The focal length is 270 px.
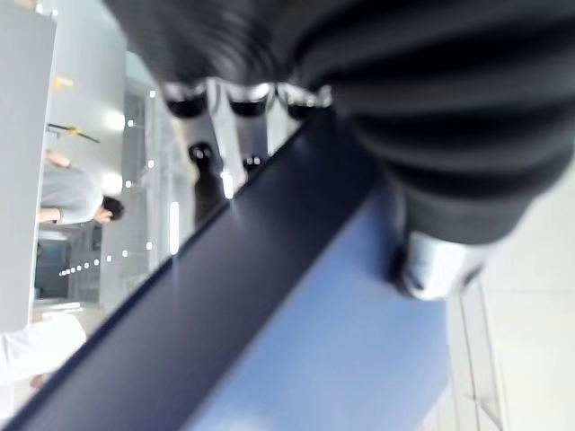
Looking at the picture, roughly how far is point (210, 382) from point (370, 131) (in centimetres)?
7.1

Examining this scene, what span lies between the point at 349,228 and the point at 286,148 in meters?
0.03

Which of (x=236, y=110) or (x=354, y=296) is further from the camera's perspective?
(x=236, y=110)

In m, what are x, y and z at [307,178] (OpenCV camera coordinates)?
(0.004, -0.013, 0.085)

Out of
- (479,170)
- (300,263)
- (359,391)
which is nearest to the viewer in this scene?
(479,170)

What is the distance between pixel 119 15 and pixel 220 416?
0.10 meters

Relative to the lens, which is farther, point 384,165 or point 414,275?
point 414,275

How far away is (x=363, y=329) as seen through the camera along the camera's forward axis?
0.313ft

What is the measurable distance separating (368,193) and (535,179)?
36 mm

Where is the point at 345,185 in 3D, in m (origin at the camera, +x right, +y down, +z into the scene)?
(0.015, -0.011, 0.082)

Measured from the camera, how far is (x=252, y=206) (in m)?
0.08

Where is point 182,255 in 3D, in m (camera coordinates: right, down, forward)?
(-0.034, 0.010, 0.082)

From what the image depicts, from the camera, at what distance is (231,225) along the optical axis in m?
0.08

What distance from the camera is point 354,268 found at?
3.23 inches

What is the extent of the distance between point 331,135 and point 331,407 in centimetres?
9.6

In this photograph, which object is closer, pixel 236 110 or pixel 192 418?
pixel 192 418

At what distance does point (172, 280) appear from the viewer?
7.9 cm

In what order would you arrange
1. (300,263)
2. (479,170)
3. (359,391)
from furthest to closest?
1. (359,391)
2. (300,263)
3. (479,170)

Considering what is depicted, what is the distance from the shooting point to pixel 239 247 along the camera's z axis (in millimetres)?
79

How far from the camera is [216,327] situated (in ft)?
0.24

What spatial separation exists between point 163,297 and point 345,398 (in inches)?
3.06

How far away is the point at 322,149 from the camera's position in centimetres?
8.7

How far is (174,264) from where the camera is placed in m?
0.08
